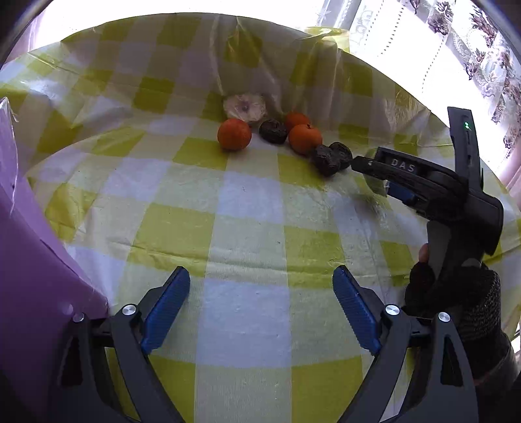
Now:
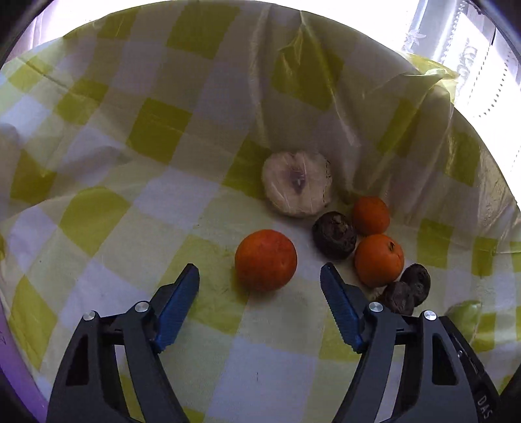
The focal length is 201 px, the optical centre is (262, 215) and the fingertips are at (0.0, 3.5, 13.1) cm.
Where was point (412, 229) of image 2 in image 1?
[334, 132]
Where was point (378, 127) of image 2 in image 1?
[288, 70]
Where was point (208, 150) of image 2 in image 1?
[188, 102]
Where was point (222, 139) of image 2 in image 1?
[196, 94]
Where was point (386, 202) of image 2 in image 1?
[307, 115]
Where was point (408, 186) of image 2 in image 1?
[320, 104]
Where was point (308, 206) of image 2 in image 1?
[254, 117]
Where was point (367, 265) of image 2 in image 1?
[297, 140]
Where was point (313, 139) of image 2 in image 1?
[251, 86]
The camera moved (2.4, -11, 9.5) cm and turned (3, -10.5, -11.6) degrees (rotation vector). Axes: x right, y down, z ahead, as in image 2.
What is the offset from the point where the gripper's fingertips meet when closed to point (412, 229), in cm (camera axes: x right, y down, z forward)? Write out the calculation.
In image 1: (334, 132)
Lens distortion: too large to triangulate
Estimated depth ≈ 18.9 cm
Right of the camera ≈ 17.8 cm
Down from the camera ≈ 1.7 cm
Offset = (right, down, depth) - fingertips = (17.8, 1.7, 18.9) - (0.0, 3.5, 13.1) = (17.8, -1.8, 5.8) cm
Between the fingers? no
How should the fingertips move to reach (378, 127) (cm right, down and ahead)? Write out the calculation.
In image 1: (288, 70)
Lens distortion: too large to triangulate
Estimated depth ≈ 14.1 cm
Right of the camera ≈ 10.2 cm
Down from the camera ≈ -7.7 cm
Offset = (right, down, depth) - fingertips = (10.2, -7.7, 14.1) - (0.0, 3.5, 13.1) = (10.2, -11.2, 1.0) cm
Between the fingers? no
